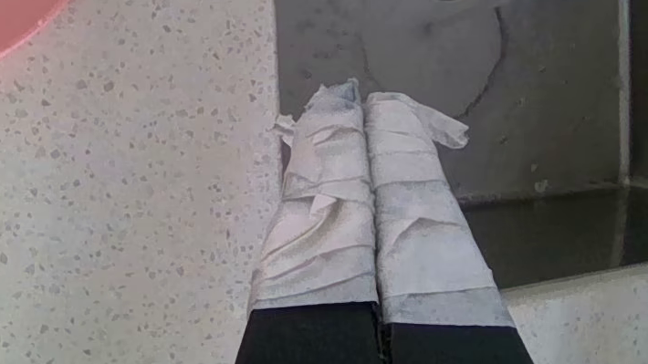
**What depth would a depth sensor at the camera report for the spot at pixel (266, 178)?
(A) 0.310 meters
(B) 0.168 meters
(C) 0.572 meters**
(A) 0.310 meters

**Distance of the spot at pixel (487, 334) from the lens?
(A) 0.033 meters
(B) 0.021 meters
(C) 0.079 meters
(D) 0.051 meters**
(C) 0.079 meters

**Need the closer of the spot at pixel (54, 103) and the spot at pixel (3, 41) to the camera.
(A) the spot at pixel (3, 41)
(B) the spot at pixel (54, 103)**
(A) the spot at pixel (3, 41)

**From this vantage point, how far off is the spot at pixel (491, 184)?
(A) 1.779 meters
(B) 0.638 meters
(C) 0.382 meters
(D) 1.066 meters**
(B) 0.638 meters

